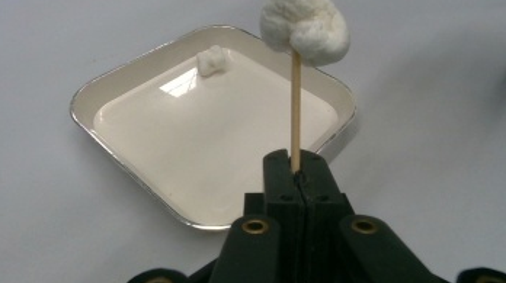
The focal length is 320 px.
The white marshmallow located at (210, 58): how wide? Answer in inches. Answer: roughly 0.8 inches
